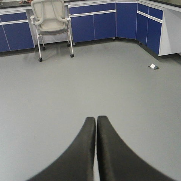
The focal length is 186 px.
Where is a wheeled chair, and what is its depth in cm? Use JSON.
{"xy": [51, 19], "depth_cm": 251.2}
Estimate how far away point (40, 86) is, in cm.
207.6
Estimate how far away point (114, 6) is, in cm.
299.8
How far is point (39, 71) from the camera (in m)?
2.42
